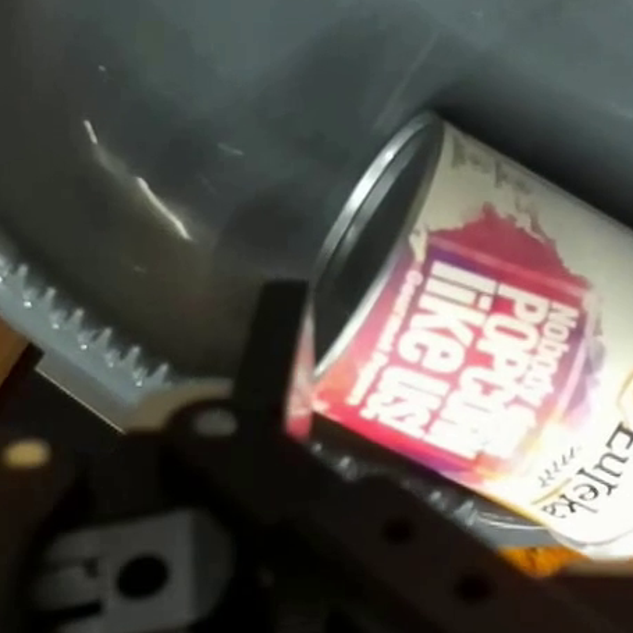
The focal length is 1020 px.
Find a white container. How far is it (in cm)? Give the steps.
Pixel: (541, 354)
Endpoints: (456, 482), (603, 215)
Size in pixels = sqrt((603 - 456)**2 + (482 - 215)**2) = 305 px
Physical size ~ 7.1 cm
Depth = focal length * physical size / size in pixels = 1020 * 7.1 / 305 = 23.7 cm
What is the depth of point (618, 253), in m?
0.235
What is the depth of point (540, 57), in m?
0.239
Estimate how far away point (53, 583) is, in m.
0.094
